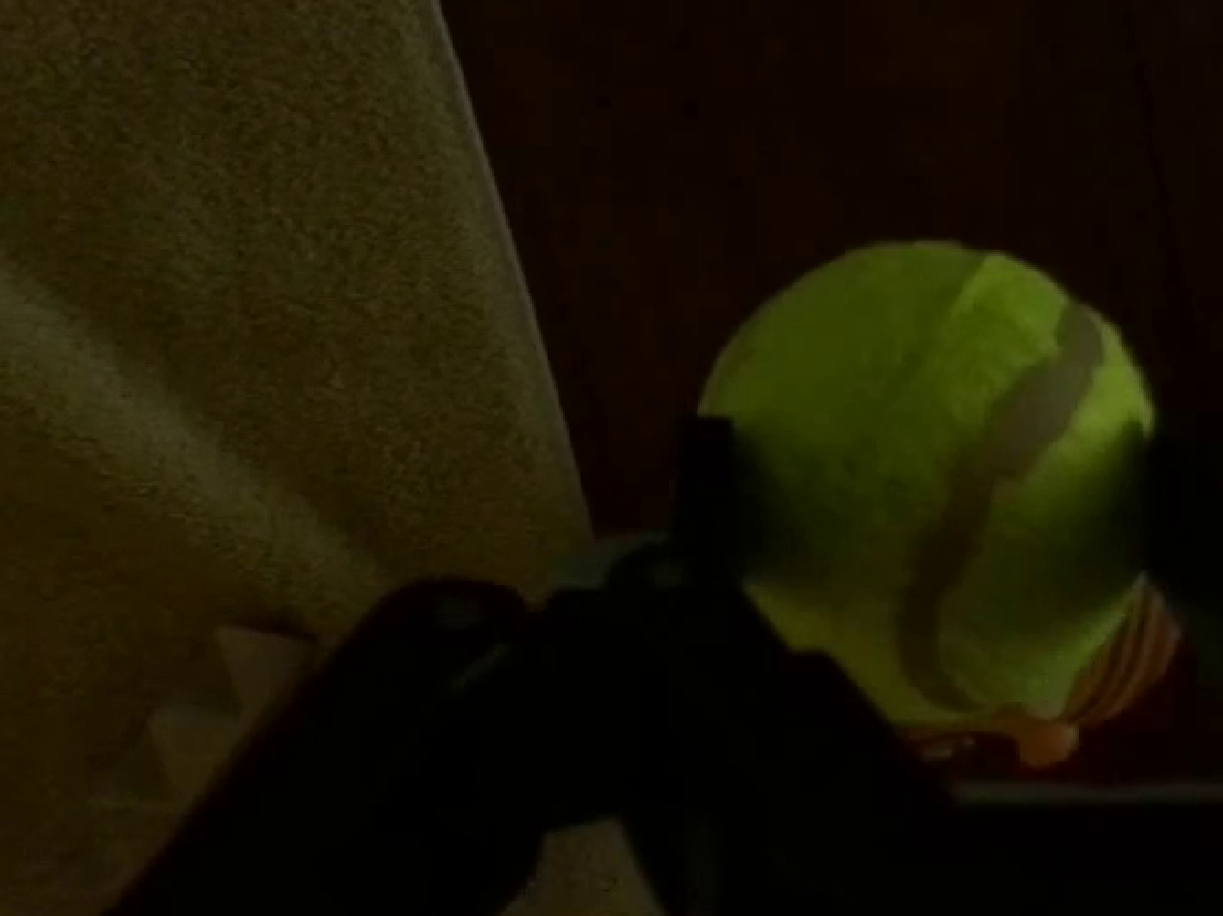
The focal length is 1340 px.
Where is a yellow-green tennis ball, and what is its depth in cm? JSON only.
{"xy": [922, 386], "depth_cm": 16.3}
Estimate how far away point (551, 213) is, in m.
0.340
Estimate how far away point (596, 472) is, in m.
0.355
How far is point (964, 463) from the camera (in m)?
0.161
